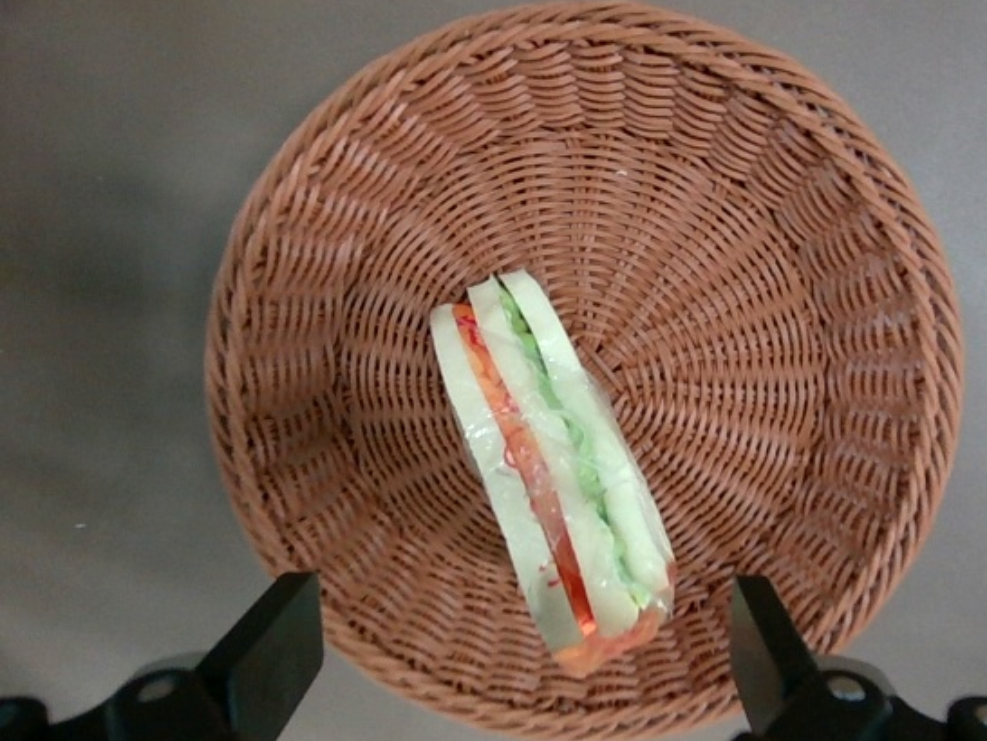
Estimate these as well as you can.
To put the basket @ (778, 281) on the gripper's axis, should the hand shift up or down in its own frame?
Up
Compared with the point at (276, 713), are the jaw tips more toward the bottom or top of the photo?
Top
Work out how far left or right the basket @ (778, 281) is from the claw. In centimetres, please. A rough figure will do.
Right 10 centimetres
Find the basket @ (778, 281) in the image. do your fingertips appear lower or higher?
Lower
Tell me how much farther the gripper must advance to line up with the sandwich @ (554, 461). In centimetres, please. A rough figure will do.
8 centimetres
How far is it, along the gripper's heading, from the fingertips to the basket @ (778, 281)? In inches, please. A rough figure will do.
6 inches
